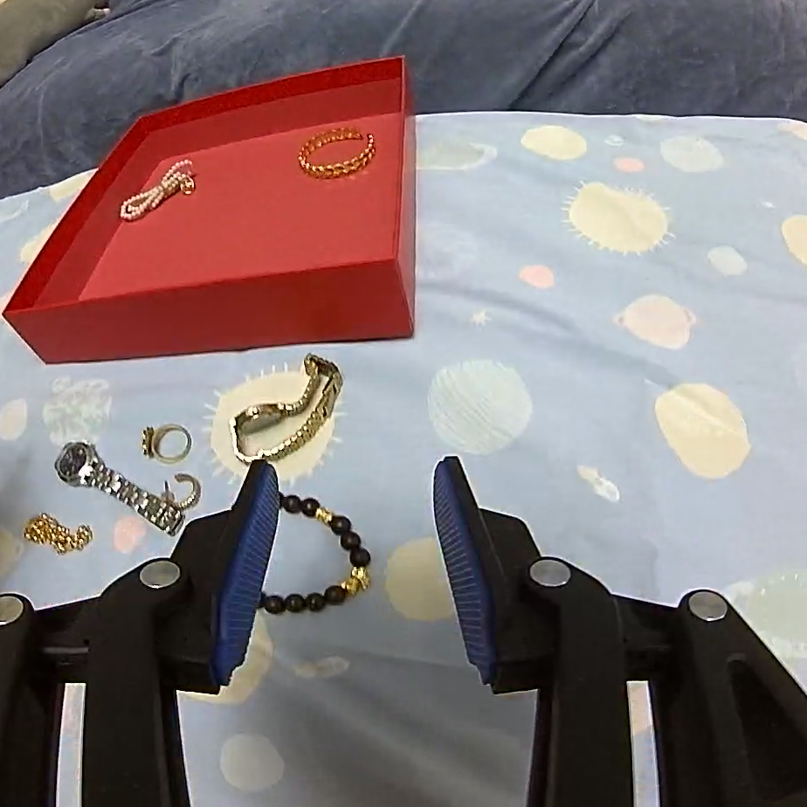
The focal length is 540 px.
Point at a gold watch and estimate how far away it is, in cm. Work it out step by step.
Pixel: (288, 420)
Edges: (238, 456), (339, 373)
Apparent span = sqrt((339 - 238)^2 + (456 - 373)^2) = 131 px
Physical span: about 6.1 cm
Depth = focal length * physical span / apparent span = 540 * 6.1 / 131 = 25.1 cm
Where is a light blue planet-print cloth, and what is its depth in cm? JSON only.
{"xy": [703, 333], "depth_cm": 22.3}
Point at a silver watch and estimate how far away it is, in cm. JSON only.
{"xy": [118, 486], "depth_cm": 23.6}
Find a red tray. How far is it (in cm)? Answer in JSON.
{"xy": [223, 315], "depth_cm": 25.7}
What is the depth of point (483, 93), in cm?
73.6
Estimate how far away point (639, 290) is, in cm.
24.9
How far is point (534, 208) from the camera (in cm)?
30.7
